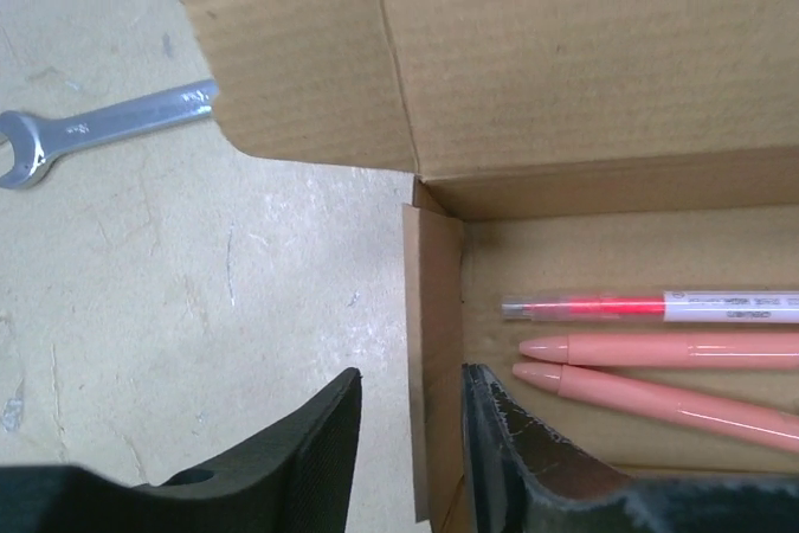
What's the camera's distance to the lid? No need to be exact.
5in
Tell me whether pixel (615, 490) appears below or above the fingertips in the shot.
below
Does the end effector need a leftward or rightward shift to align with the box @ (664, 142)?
right
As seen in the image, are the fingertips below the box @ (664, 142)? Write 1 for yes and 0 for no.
1
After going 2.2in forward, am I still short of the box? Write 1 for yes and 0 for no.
0
